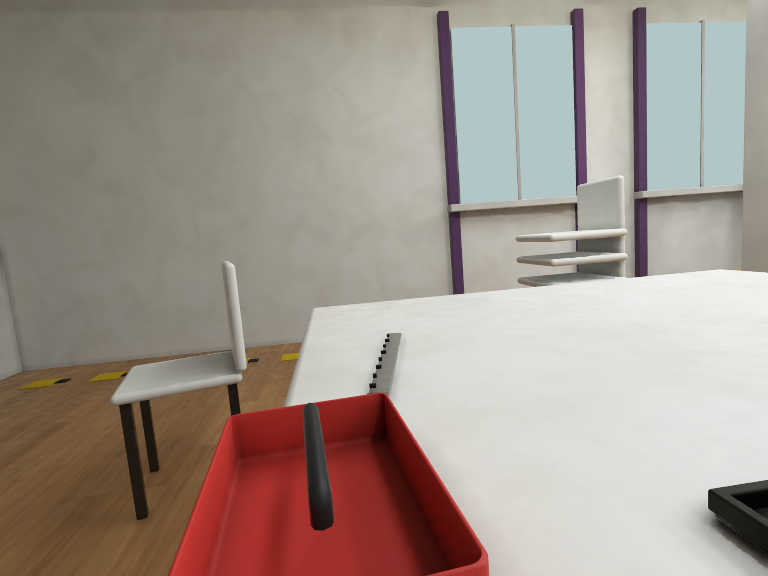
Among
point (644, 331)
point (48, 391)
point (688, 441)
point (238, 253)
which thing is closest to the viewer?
point (688, 441)

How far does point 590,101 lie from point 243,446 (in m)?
4.917

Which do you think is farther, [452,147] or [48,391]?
[452,147]

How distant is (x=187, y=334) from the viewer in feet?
13.239

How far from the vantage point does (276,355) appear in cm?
373.9

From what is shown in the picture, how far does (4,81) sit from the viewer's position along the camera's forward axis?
11.906 ft

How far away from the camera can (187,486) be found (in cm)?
174.5

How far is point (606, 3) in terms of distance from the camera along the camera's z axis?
13.759 ft

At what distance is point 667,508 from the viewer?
0.897 feet

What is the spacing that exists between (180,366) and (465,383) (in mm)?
1593

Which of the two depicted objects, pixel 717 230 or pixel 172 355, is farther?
pixel 717 230

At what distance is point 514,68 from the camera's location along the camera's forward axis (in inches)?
160.64

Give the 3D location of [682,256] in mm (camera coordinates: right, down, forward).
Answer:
(3219, -340, 4585)

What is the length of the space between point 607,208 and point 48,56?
4.585 metres

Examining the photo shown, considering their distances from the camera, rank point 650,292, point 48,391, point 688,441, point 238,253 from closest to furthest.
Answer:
point 688,441
point 650,292
point 48,391
point 238,253

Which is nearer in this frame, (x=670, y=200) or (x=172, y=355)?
(x=172, y=355)

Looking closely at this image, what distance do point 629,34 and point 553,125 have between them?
4.004ft

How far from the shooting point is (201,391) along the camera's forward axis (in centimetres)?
292.7

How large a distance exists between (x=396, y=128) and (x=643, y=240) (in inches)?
110.56

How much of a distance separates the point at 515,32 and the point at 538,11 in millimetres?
350

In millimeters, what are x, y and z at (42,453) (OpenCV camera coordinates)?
(-1732, 839, 2156)

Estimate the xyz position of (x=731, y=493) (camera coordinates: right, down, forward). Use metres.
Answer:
(0.209, 0.124, 0.256)

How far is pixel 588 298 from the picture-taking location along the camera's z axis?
1051 mm
